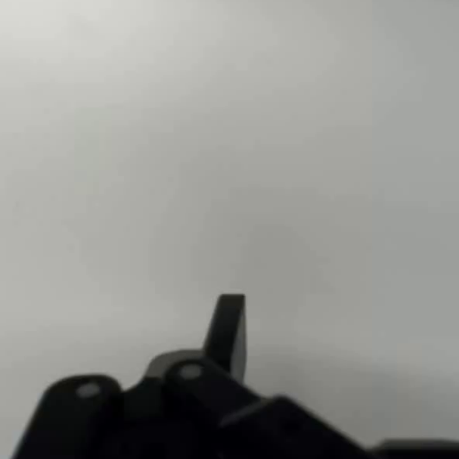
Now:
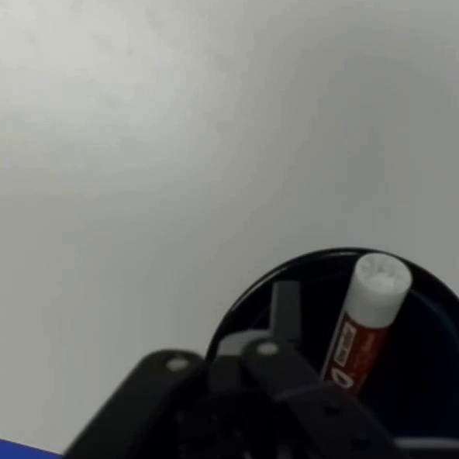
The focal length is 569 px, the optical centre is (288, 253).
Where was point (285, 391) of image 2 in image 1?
on the gripper
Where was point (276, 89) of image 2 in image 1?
[202, 286]
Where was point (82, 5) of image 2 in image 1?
[63, 251]
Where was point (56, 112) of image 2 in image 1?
[58, 324]
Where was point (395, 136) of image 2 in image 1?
[286, 305]
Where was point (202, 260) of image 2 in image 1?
hidden
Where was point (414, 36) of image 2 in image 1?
[293, 235]
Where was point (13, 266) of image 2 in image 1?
hidden
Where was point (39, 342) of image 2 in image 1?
out of view
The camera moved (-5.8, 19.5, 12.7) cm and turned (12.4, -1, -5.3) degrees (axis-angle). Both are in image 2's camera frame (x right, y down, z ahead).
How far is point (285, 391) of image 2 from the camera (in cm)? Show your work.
In image 1: it moves with the camera, so can't triangulate
Estimated depth: about 10.2 cm
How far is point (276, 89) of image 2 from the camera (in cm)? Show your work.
In image 1: (202, 286)
Lens distortion: small
Corrected for the turn = (202, 286) rotated by (-12.4, 1, 5.3) degrees = (201, 405)
Shift in y = 405 - 89 = 316 px
Pixels from centre = 405 - 253 = 152 px
Depth = (focal length * move down - pixels from centre * move ahead) / shift = (569 * 19.5 - 152 * 12.7) / 316 = (11095.5 - 1930.4) / 316 = 9165.1 / 316 = 29.0 cm
